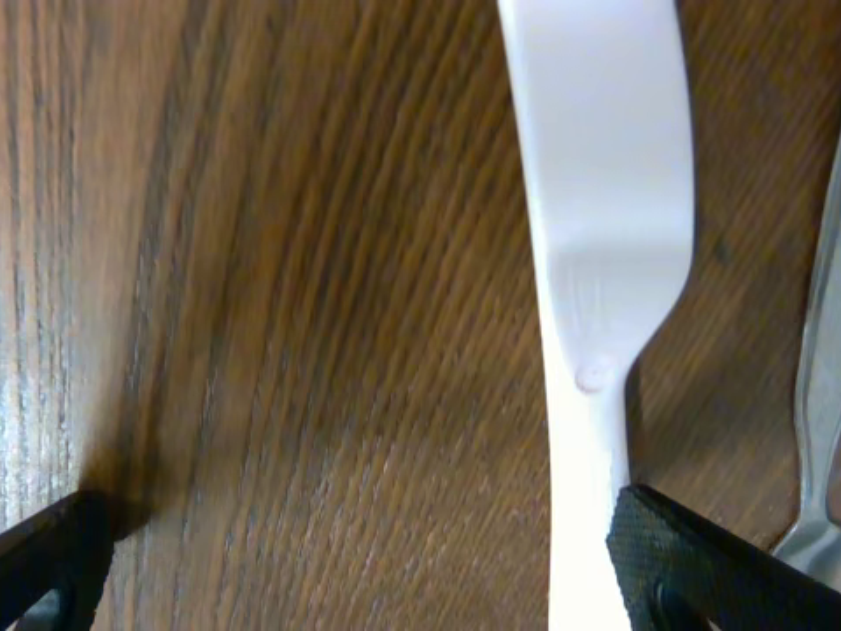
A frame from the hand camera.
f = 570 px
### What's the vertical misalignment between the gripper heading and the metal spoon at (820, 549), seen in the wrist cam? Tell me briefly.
Should be 0.8 inches down.

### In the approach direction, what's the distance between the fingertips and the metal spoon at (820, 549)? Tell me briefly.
Approximately 0.5 inches.

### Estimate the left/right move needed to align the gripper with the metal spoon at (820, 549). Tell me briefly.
It's 3.7 inches to the right.

